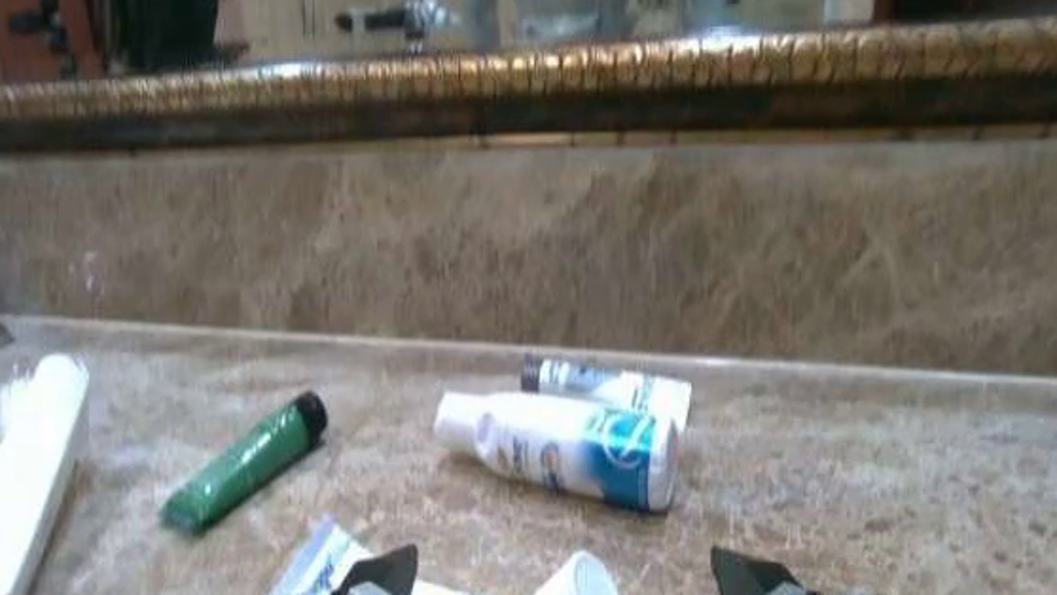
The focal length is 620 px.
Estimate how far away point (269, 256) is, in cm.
55.9
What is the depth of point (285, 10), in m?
2.277
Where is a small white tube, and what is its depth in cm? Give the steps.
Location: (555, 442)
Edges: (435, 422), (675, 468)
Size in the image = sqrt((675 - 435)**2 + (468 - 422)**2) = 244 px
Real size ~ 14.0 cm
Distance = focal length * real size / size in the image = 620 * 14.0 / 244 = 35.6 cm
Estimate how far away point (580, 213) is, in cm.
47.6
